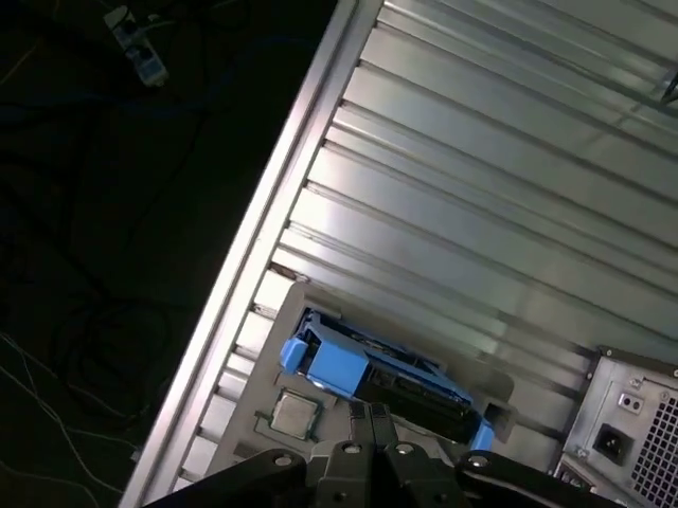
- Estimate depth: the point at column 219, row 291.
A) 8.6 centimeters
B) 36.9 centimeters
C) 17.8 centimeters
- B)
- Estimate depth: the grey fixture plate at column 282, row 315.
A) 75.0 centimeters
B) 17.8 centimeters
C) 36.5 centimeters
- C)
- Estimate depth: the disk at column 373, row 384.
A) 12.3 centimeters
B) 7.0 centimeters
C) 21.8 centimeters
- C)
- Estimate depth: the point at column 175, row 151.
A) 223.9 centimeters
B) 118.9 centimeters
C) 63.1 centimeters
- B)
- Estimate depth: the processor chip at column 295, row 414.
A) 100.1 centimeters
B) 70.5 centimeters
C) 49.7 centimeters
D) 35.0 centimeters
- D)
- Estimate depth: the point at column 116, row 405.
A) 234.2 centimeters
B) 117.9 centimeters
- B)
